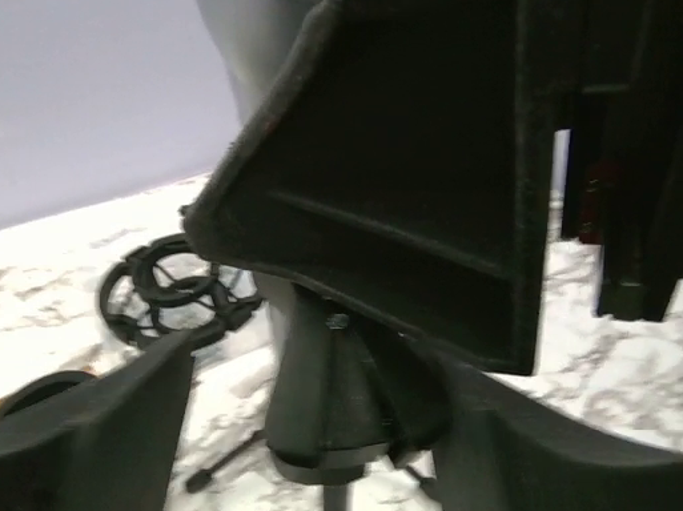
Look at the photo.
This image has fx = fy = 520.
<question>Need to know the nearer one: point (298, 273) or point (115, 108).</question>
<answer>Point (298, 273).</answer>
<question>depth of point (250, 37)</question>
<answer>3.1 inches.</answer>
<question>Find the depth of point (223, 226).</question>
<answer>4.2 inches.</answer>
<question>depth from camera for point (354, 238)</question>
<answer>3.9 inches.</answer>
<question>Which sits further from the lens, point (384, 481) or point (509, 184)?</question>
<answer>Point (384, 481).</answer>
